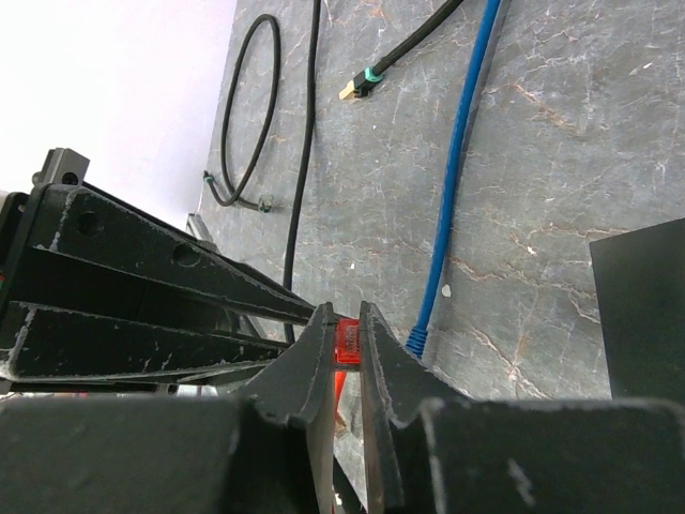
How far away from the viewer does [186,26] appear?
748mm

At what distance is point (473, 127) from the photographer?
23.3 cm

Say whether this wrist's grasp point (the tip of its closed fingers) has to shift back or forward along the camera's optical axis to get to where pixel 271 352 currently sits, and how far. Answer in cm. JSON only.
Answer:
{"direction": "forward", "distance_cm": 2.6}

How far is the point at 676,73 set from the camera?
0.494ft

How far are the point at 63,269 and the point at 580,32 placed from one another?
21.1cm

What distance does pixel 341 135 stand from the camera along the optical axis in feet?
1.176

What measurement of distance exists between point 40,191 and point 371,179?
0.207 meters

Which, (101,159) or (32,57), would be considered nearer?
(32,57)

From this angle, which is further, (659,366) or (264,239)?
(264,239)

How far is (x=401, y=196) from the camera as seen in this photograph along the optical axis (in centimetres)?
28.2

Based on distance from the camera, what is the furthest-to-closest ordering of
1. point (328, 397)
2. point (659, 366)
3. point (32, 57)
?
point (32, 57), point (659, 366), point (328, 397)

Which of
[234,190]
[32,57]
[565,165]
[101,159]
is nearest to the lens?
[565,165]

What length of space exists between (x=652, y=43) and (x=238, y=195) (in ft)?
1.550

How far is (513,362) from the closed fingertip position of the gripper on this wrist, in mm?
90

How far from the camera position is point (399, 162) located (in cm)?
28.7

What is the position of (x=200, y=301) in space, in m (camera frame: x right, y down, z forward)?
(-0.052, 0.016, 0.171)

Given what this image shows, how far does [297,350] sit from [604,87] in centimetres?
15.6

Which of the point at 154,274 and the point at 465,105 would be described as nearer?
the point at 154,274

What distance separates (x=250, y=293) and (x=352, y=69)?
0.806 feet

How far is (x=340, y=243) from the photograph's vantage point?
343 mm

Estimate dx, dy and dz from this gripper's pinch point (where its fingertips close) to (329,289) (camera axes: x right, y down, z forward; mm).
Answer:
(-12, 7, 203)

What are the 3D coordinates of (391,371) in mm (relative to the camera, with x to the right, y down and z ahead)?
(9, 22, 89)

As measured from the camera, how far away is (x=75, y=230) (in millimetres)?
142

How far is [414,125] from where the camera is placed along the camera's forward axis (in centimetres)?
27.7

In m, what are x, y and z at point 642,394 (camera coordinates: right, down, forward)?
(0.084, 0.039, 0.127)

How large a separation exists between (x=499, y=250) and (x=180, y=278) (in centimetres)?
13.7

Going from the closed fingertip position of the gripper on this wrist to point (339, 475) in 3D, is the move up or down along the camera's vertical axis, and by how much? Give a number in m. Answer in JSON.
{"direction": "down", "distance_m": 0.129}
